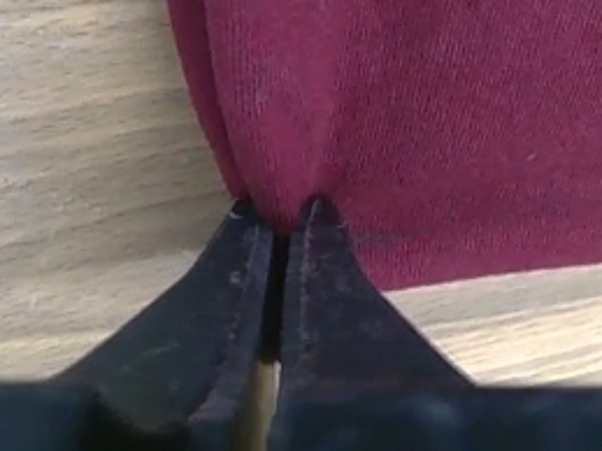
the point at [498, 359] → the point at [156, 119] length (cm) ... 9.1
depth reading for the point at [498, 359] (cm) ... 18.9
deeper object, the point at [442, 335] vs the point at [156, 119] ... point at [442, 335]
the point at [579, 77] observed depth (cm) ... 14.3
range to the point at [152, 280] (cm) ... 15.6
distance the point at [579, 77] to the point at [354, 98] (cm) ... 3.8
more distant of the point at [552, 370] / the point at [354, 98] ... point at [552, 370]
